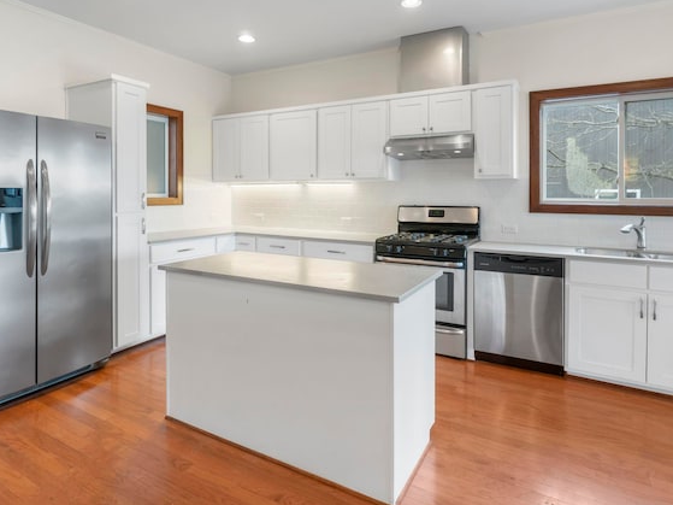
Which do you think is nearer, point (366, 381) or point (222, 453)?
point (366, 381)

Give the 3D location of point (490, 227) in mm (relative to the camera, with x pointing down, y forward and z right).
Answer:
(-230, 4220, 1400)

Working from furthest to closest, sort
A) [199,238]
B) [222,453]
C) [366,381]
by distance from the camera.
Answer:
[199,238] → [222,453] → [366,381]

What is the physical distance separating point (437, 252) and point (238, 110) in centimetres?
317

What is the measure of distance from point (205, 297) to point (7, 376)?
1.49 m

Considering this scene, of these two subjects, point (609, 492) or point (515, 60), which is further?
point (515, 60)

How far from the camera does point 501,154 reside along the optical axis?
3.84 m

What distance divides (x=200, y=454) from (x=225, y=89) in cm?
441

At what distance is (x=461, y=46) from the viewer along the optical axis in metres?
3.99

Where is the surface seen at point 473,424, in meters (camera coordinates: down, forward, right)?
(1.01, 2.71, 0.80)

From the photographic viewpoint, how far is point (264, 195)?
550 centimetres

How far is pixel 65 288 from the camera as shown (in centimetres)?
317

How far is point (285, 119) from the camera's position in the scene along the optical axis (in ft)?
15.9

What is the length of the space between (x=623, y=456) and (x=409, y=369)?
1258mm

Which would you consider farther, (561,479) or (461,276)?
(461,276)

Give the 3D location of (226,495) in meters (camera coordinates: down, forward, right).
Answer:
(1.08, 2.04, -0.49)

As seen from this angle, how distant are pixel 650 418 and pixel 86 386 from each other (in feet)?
12.1

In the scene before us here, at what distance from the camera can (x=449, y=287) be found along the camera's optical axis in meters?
3.85

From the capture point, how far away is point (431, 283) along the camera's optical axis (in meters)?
2.43

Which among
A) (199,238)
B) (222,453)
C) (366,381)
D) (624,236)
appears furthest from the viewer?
(199,238)

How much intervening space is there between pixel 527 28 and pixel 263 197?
320 cm

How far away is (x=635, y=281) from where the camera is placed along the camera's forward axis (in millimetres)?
3130

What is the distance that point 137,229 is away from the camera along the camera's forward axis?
3.88 meters
